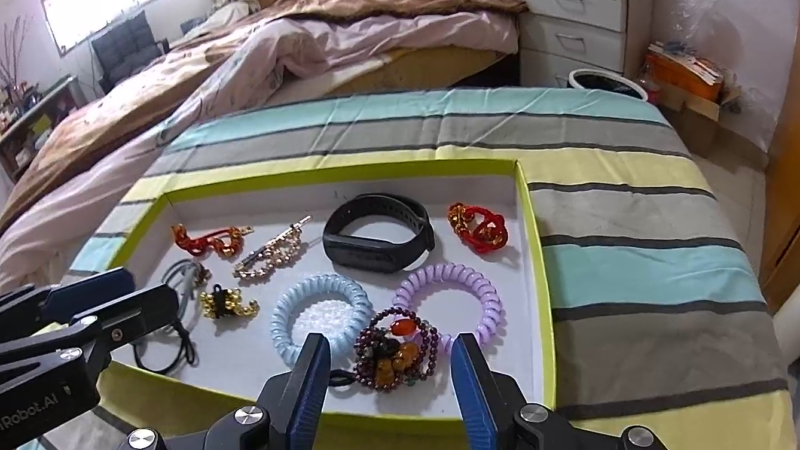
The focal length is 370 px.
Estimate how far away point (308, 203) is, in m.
0.253
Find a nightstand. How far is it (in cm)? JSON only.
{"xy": [581, 21], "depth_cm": 84.7}
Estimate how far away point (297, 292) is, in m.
0.198
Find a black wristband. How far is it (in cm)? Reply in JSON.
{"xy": [365, 254], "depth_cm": 19.8}
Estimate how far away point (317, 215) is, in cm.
25.2
